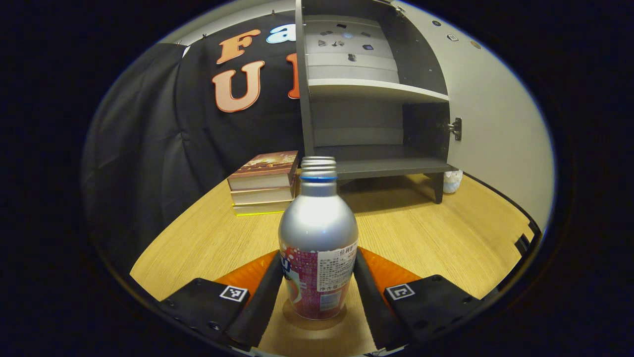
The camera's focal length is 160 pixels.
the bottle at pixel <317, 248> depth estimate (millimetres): 94
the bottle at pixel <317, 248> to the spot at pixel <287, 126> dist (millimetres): 706
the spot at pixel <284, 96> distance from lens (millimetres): 630
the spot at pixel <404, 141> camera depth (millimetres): 529
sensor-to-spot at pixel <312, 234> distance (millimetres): 95
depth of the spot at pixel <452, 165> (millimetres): 281
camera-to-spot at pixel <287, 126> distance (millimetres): 694
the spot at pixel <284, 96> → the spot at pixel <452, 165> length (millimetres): 719
